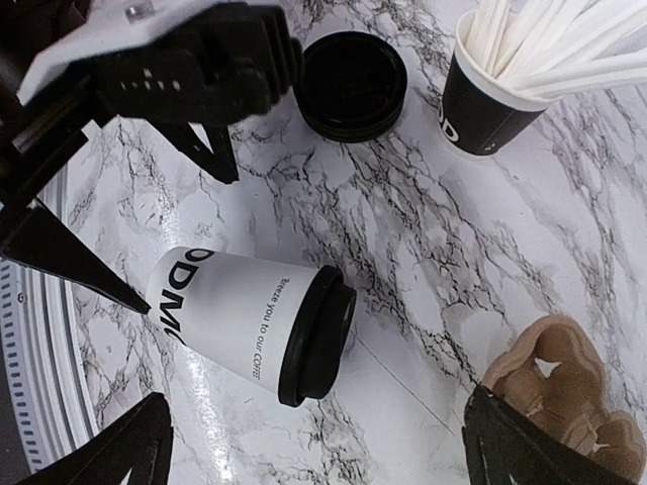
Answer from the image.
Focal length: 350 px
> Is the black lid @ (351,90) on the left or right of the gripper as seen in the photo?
right
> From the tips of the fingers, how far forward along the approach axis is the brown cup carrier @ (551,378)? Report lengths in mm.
90mm
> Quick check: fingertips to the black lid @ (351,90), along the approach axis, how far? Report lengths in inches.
9.0in
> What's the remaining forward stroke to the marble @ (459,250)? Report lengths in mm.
169mm
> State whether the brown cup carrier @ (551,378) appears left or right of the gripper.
right
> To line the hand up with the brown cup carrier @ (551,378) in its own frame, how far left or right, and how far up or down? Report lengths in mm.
192mm right / 112mm down
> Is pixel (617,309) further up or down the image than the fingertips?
up
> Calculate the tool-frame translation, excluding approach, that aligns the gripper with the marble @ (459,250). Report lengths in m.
0.114m right / 0.034m down
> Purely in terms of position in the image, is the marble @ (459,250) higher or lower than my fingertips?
higher
